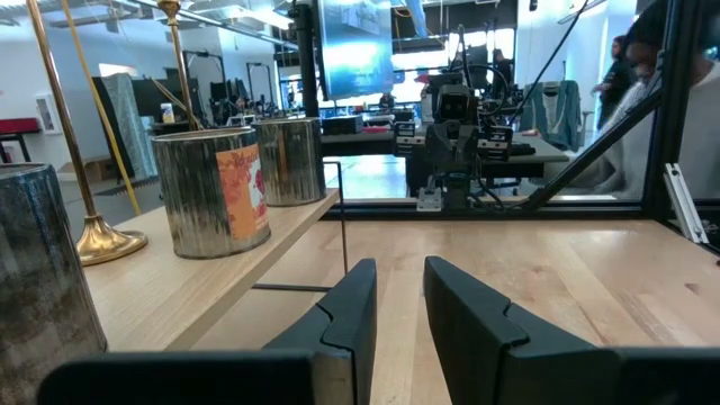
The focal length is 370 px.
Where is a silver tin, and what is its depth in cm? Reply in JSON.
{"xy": [208, 159], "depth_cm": 24.9}
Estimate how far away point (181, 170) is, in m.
0.249
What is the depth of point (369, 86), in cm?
135.6
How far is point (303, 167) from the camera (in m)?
0.388
